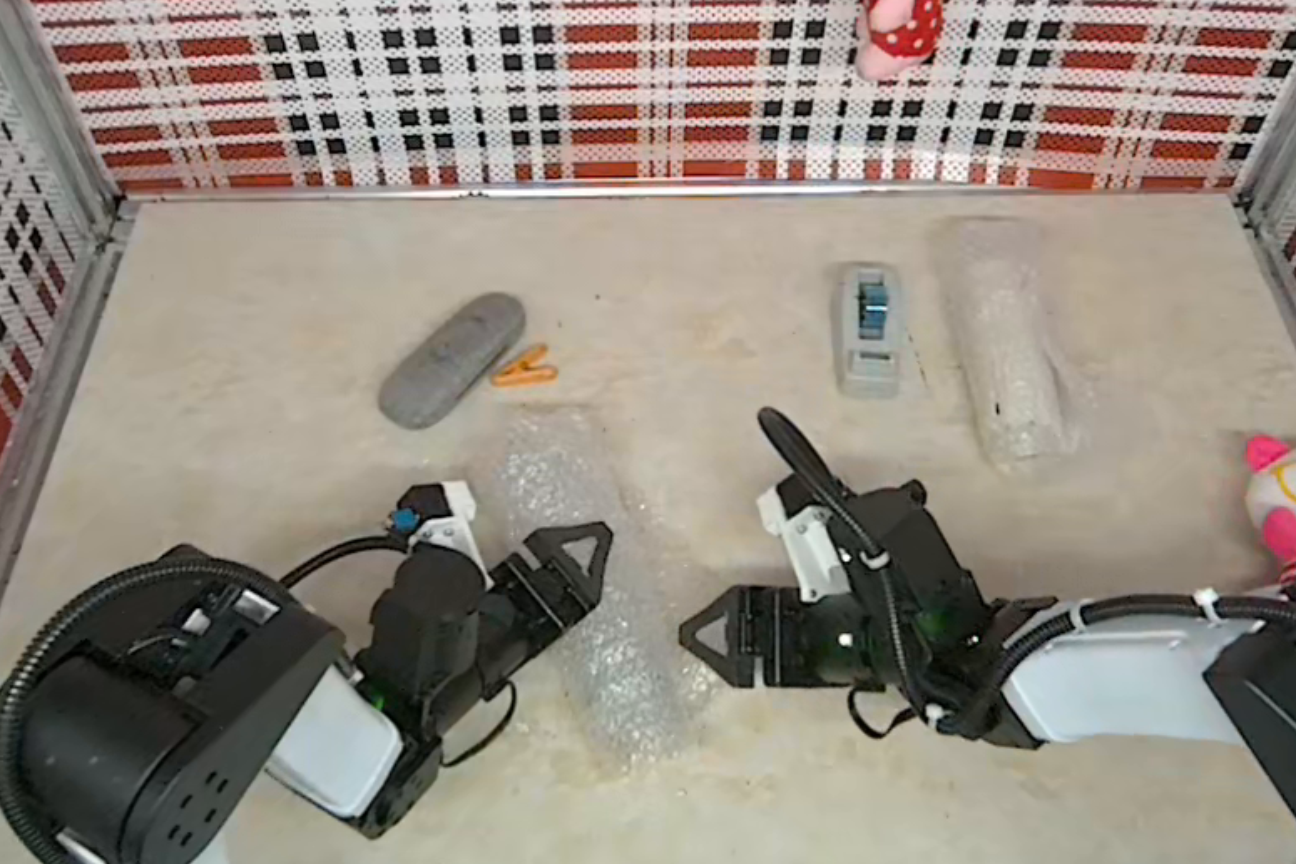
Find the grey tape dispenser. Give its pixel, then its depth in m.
(870, 299), 1.081 m
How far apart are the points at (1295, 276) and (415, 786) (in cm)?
98.3
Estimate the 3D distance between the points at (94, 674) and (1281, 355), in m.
1.019
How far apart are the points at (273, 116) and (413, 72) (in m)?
0.155
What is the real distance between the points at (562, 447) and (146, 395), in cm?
41.1
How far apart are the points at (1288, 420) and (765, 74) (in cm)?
56.5
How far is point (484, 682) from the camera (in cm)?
81.1
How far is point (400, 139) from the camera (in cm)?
124.6
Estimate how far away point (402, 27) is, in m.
1.138
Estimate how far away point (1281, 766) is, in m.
0.490
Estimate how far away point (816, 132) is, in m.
1.261
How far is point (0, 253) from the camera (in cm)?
110.4
